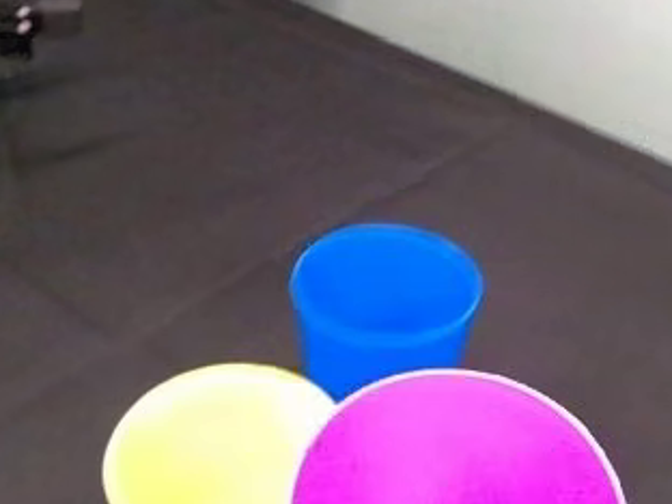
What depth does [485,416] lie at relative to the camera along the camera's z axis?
0.547 ft

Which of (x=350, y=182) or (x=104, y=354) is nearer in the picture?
(x=104, y=354)

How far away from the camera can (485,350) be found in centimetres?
38.5

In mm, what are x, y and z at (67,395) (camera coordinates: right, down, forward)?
(-110, 59, 354)

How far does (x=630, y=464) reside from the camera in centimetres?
33.2

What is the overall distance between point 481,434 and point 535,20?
787mm

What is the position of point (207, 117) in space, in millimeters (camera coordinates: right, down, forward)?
(-81, -86, 555)

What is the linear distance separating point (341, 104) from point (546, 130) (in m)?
0.14

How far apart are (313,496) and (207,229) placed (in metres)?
0.30

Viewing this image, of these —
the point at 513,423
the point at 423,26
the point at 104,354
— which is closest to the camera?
the point at 513,423

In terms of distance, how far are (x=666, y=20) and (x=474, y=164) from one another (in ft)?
1.23

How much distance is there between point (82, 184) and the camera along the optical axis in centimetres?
48.4

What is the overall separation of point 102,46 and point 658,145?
529 mm

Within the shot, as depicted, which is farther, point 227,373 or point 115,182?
point 115,182

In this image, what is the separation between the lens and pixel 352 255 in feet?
1.04

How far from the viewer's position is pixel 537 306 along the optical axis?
1.349 ft

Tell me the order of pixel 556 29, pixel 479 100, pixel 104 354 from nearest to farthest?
1. pixel 104 354
2. pixel 479 100
3. pixel 556 29

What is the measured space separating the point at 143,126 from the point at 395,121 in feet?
0.53

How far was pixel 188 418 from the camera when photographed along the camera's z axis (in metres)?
0.24

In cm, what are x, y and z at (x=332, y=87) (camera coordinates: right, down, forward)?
(-0.2, -11.4, 59.9)

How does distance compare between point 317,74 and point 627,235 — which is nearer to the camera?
point 627,235

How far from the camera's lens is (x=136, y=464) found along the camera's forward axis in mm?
228

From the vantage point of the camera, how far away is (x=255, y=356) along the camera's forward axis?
0.38m
